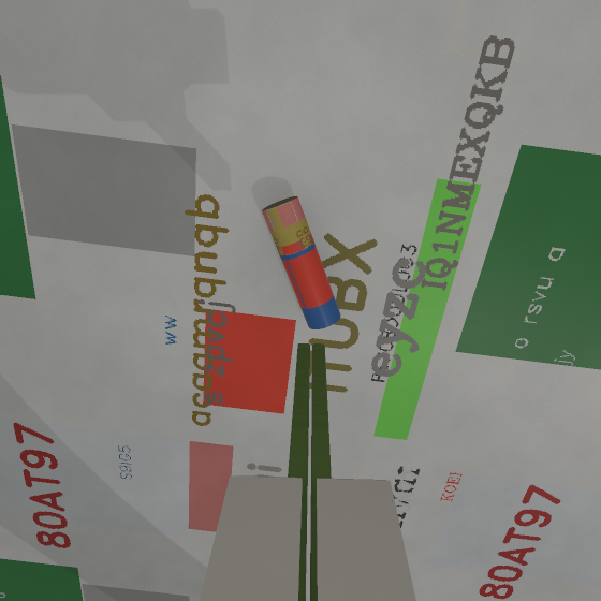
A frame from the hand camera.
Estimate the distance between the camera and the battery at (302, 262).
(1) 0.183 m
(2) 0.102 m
1
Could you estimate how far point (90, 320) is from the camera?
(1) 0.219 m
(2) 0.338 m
1
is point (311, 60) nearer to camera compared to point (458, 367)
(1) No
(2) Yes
2
